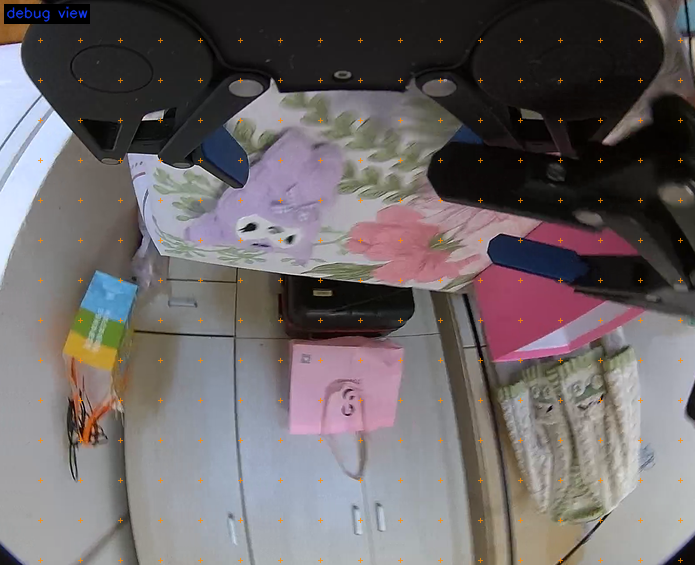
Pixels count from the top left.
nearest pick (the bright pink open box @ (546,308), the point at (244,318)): the bright pink open box @ (546,308)
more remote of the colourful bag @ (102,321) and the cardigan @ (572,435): the cardigan
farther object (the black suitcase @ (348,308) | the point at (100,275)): the black suitcase @ (348,308)
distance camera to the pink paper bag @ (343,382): 85.0 centimeters
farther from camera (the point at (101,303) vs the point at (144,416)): the point at (144,416)
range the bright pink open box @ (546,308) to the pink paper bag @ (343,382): 64.7 centimeters
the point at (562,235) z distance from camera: 27.1 centimeters
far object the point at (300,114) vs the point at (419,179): the point at (419,179)
